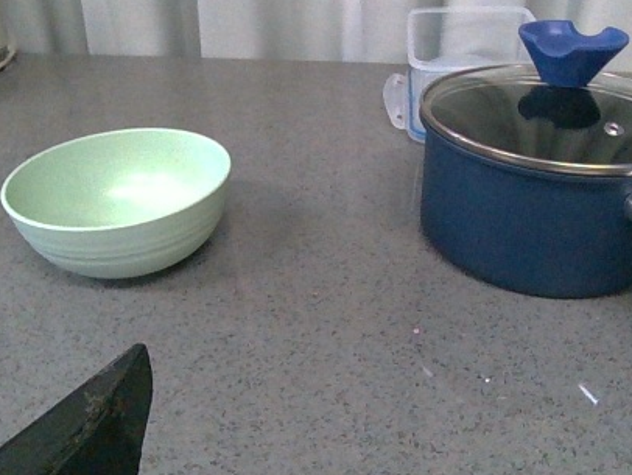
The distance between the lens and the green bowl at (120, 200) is 44.8 centimetres.
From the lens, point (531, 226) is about 34.1 centimetres away.
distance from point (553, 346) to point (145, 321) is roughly 22.7 centimetres
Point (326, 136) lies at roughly 57.9 centimetres from the camera.
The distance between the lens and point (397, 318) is 35.5 centimetres.
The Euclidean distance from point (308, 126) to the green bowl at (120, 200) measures 21.9 centimetres.
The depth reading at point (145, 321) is 35.7 centimetres.
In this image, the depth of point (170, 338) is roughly 34.5 centimetres.
